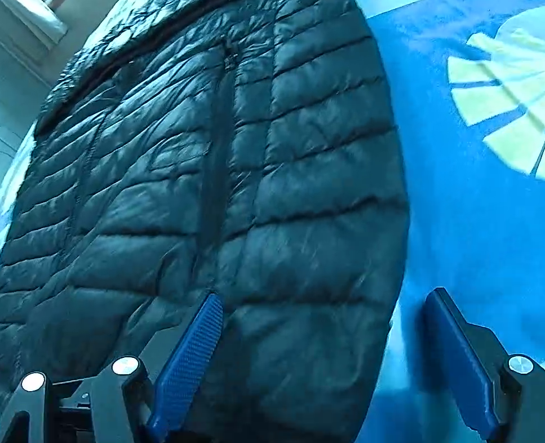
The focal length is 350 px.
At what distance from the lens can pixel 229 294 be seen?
14.6cm

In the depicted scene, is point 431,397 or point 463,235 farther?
point 463,235

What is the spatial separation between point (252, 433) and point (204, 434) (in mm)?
21

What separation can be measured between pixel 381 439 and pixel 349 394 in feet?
0.079

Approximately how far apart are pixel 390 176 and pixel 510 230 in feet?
0.177

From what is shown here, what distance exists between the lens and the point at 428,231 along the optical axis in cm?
13.1

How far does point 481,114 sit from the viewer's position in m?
0.140

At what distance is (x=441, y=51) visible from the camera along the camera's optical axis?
169mm

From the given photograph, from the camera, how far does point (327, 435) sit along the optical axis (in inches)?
3.98

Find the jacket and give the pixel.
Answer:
(222, 159)

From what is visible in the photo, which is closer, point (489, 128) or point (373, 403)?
point (373, 403)

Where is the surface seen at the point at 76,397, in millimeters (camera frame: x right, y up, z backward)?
(-50, -43, -69)

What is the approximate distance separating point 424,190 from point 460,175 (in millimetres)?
17

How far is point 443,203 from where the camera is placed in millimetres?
132

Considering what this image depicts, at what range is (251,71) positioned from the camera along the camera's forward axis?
0.216 m

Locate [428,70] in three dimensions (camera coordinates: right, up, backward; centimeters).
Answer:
(8.4, 8.4, -16.8)

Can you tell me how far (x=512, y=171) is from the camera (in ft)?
0.396

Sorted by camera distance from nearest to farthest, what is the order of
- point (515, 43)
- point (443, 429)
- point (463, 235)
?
point (443, 429), point (463, 235), point (515, 43)
